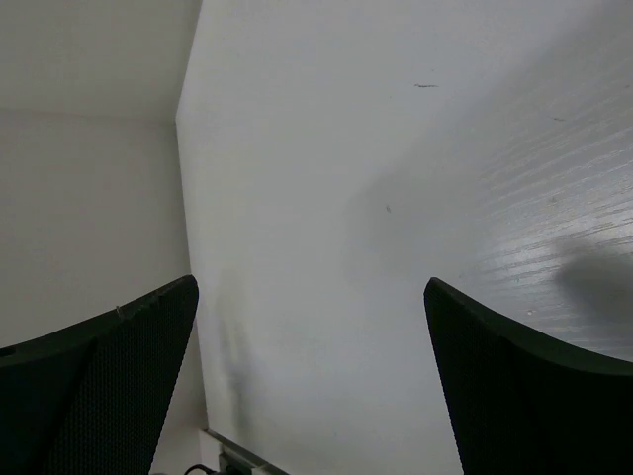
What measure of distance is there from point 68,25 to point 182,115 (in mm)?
245

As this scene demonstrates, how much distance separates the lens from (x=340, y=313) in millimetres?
283

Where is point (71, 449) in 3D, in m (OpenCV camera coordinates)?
(-0.051, 0.043, 0.077)

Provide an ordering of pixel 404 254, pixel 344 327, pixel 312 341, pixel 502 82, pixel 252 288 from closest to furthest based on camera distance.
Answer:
pixel 502 82 < pixel 404 254 < pixel 344 327 < pixel 312 341 < pixel 252 288

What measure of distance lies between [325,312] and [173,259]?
0.684 meters

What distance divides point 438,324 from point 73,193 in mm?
926

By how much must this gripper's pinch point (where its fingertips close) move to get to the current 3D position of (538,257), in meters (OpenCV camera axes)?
(0.089, -0.010, 0.001)

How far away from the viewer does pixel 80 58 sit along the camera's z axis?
0.727 metres

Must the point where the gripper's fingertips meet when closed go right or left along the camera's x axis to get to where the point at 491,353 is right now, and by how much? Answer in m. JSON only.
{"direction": "right", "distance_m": 0.044}

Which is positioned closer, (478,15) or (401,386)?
(478,15)

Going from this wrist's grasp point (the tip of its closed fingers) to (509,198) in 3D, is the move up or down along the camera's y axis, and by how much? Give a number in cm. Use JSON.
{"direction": "up", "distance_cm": 3.4}

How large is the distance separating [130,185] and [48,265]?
9.40 inches

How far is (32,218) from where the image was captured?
0.788m

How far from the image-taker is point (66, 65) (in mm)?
735

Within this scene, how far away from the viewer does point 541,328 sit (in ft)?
0.495

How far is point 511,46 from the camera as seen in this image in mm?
155

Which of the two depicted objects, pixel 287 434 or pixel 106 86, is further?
pixel 106 86

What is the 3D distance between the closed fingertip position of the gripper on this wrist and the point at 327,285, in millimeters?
149

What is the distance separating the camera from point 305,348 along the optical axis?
1.114 feet

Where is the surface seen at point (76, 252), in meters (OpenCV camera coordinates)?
(-0.521, 0.038, 0.805)

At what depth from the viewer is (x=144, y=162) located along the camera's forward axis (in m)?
0.930

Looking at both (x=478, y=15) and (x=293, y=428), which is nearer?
(x=478, y=15)

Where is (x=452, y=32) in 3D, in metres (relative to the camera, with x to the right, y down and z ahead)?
(0.060, -0.095, 0.180)

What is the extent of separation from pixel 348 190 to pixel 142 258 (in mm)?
734

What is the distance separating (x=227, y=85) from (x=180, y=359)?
45.6 centimetres

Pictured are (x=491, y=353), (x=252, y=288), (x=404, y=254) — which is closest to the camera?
(x=491, y=353)

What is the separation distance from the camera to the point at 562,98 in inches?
5.46
